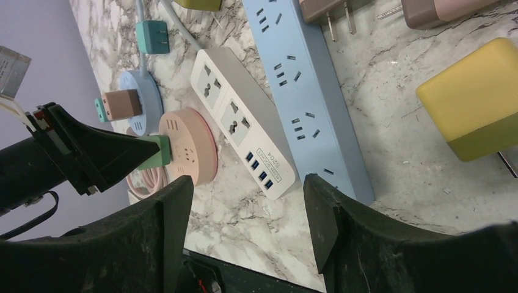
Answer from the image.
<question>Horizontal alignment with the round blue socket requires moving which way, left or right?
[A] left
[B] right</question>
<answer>A</answer>
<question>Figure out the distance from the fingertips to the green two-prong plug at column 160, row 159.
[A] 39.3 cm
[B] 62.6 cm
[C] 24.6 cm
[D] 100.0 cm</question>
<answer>C</answer>
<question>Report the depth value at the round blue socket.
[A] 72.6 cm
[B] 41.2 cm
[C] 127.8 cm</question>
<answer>B</answer>
